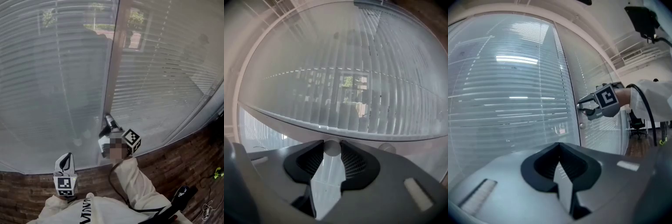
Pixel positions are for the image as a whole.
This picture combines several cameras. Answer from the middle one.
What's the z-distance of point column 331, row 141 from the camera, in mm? About 96 mm.
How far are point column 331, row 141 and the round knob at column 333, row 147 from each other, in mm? About 10 mm.
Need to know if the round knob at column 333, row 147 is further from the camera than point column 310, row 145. Yes.
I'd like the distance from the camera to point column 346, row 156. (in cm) About 8.4 cm.
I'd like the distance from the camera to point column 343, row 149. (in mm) About 91 mm.
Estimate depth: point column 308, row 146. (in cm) About 7.0 cm.
